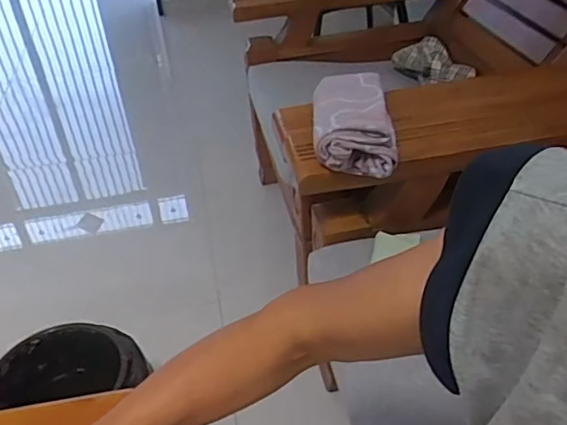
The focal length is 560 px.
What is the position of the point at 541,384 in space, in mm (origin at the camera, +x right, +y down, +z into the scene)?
(122, 81, 267)

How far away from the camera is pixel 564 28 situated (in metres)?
1.08

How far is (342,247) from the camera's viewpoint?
874mm

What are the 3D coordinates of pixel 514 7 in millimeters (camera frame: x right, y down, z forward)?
(477, -425, 1168)

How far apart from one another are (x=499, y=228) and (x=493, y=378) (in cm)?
9.8

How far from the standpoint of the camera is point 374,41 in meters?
1.43

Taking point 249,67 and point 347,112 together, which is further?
point 249,67

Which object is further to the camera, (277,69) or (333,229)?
(277,69)

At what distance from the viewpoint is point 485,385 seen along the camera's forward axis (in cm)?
32.2

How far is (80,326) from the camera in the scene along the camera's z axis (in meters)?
1.00

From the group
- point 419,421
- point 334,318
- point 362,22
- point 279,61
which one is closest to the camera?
point 334,318

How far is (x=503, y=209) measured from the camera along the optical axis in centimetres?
27.7

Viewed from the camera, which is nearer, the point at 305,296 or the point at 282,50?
the point at 305,296

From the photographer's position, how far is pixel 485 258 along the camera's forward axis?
282mm

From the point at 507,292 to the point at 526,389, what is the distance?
0.05 m

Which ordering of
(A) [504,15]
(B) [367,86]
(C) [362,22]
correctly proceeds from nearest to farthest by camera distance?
(B) [367,86] < (A) [504,15] < (C) [362,22]

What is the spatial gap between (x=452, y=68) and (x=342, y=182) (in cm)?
58.4

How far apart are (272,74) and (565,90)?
2.488 ft

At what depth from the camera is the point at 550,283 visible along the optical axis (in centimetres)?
25.6

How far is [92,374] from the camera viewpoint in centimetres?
106.2

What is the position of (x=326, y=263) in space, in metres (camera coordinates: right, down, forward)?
(0.066, 0.079, 0.872)

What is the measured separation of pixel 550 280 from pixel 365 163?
0.52 meters

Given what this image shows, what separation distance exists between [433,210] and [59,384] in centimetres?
73.8
